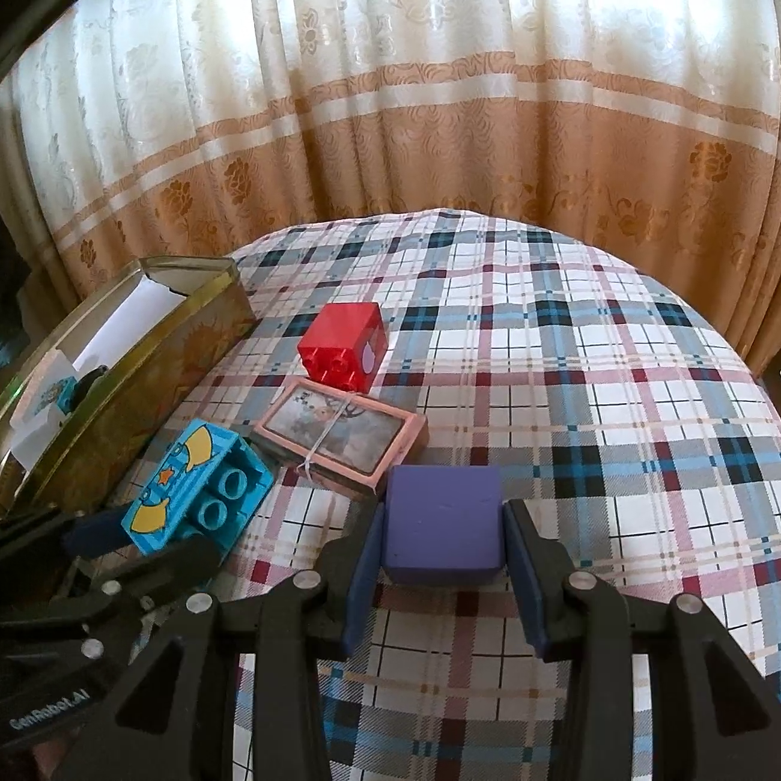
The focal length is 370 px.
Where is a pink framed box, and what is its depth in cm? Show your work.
Position in the image: (341, 440)
Endpoints: (322, 485), (353, 393)
Span in pixels = √((353 - 322)² + (485 - 393)²) = 97 px
Actual span ≈ 4.2 cm
Distance = focal length · actual span / span in pixels = 370 · 4.2 / 97 = 16.0 cm
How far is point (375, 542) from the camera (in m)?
0.10
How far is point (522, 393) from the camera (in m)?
0.17
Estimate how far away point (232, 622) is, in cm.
6.4
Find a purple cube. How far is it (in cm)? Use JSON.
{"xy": [444, 527], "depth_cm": 11.2}
